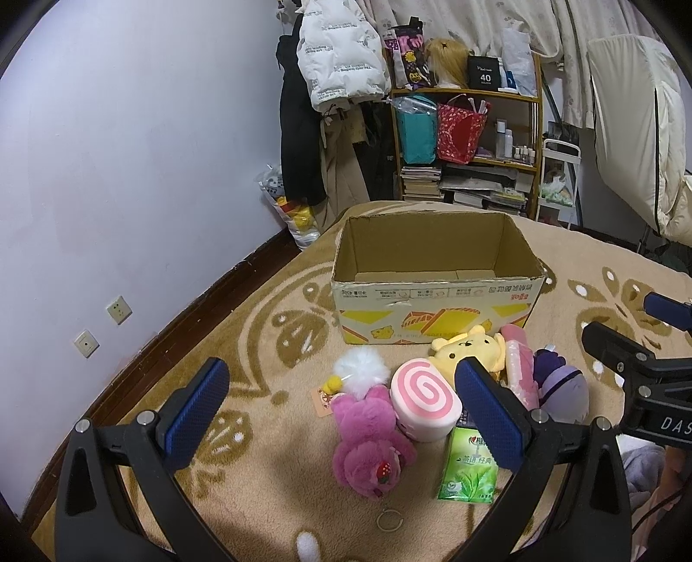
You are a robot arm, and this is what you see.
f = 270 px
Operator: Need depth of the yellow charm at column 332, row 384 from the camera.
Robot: 25.3 cm.
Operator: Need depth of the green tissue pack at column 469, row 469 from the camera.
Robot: 17.2 cm.
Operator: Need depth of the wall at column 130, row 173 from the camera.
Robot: 68.3 cm.
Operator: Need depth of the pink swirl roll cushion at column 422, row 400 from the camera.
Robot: 21.5 cm.
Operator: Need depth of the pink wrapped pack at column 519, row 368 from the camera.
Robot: 23.6 cm.
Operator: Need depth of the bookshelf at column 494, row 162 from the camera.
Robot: 95.4 cm.
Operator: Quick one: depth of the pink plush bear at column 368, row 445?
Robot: 19.8 cm.
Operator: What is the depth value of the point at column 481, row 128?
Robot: 85.7 cm.
